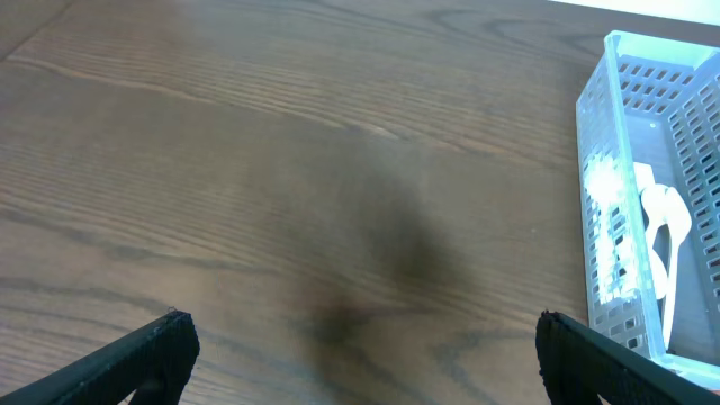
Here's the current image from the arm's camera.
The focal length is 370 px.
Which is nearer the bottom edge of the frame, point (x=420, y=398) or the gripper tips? Point (x=420, y=398) is closer to the bottom edge than the gripper tips.
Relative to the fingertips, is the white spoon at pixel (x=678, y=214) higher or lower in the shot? In the shot, the white spoon at pixel (x=678, y=214) appears higher than the fingertips.
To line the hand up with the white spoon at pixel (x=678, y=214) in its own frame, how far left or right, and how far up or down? To center the white spoon at pixel (x=678, y=214) on the tool axis, the gripper moves 30.6 centimeters right and 9.1 centimeters down.
